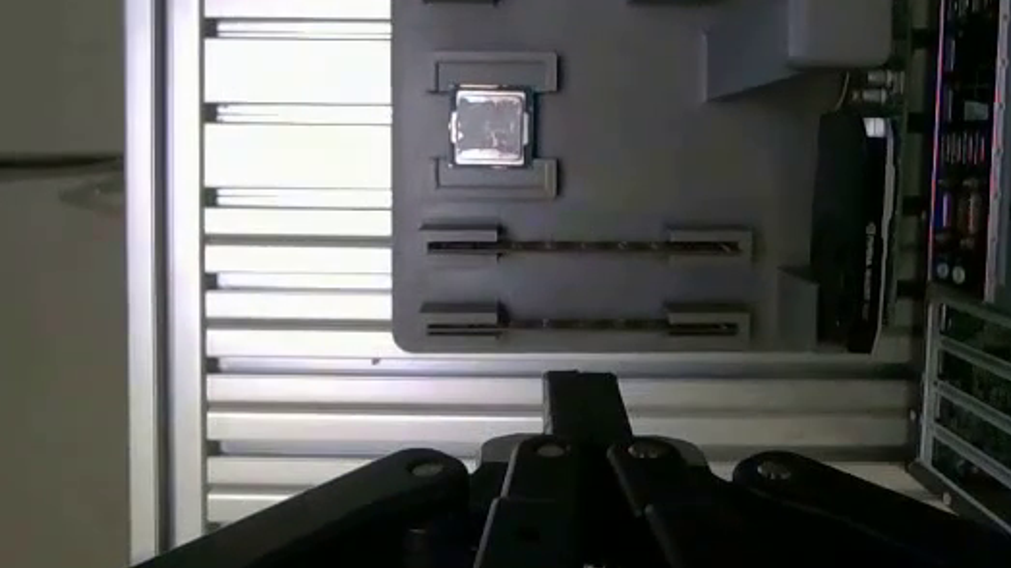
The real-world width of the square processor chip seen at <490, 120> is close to 3.6 cm.
